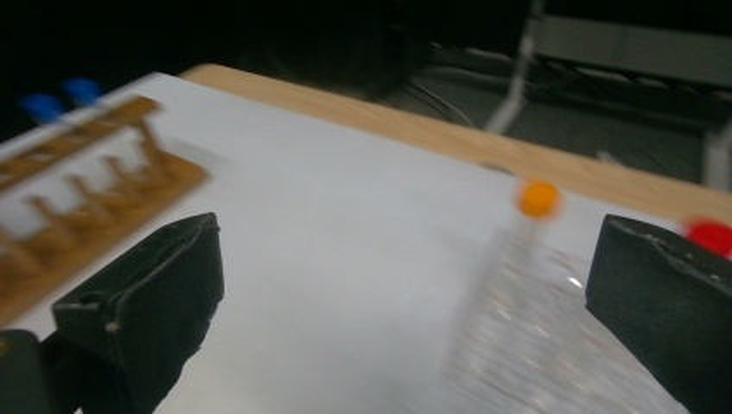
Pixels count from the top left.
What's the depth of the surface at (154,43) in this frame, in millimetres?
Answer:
Around 1222 millimetres.
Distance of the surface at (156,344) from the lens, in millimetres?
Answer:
63 millimetres from the camera.
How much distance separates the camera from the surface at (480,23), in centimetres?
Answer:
It's about 200.3 centimetres away.
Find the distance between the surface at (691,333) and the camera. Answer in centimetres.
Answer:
I'd say 6.4 centimetres.
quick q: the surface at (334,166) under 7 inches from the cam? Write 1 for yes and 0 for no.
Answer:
0
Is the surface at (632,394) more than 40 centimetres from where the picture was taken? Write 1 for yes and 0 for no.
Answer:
0
